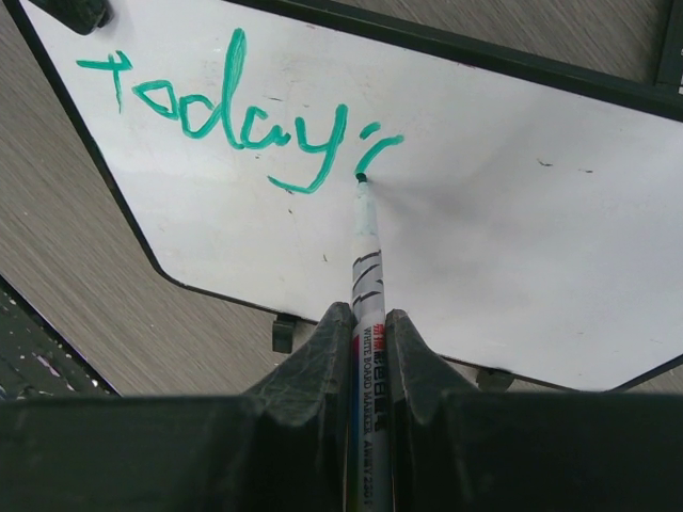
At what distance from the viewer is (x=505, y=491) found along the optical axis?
0.030m

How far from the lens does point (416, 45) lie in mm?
122

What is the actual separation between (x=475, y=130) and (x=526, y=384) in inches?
8.56

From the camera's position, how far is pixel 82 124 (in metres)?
0.195

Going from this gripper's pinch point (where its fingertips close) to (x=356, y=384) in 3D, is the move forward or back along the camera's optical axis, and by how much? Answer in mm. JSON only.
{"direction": "back", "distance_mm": 38}

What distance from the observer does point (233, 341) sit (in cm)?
33.6

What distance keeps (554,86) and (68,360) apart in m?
0.367

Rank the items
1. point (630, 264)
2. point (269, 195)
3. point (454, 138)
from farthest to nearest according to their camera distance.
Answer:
point (269, 195) > point (630, 264) > point (454, 138)

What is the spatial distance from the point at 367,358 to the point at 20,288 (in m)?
0.330

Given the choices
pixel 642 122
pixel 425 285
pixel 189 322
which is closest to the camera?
pixel 642 122

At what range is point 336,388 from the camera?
0.085 metres

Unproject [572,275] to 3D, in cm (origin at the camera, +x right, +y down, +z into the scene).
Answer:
(9.6, 0.8, 18.3)

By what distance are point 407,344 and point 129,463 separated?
0.080m

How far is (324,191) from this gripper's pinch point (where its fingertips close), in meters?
0.061

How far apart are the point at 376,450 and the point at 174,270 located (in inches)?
8.88

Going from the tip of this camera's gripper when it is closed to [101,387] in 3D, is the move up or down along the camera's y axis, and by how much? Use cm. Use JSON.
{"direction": "down", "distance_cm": 7.8}

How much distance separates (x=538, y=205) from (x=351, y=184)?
69 mm

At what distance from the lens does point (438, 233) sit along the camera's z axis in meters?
0.189

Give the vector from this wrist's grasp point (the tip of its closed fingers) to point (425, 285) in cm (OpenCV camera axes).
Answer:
(3.2, -0.5, 7.7)

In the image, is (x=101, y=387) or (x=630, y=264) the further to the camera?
(x=101, y=387)

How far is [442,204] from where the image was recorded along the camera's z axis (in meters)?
0.173

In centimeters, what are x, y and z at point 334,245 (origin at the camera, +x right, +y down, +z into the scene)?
(-0.3, -0.5, 21.8)

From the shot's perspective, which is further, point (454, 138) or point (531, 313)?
point (531, 313)

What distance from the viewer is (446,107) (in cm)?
13.5

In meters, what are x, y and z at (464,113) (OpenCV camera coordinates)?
(0.037, -0.042, 0.135)

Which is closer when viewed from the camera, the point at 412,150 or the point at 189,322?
the point at 412,150

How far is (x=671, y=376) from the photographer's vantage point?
304 millimetres
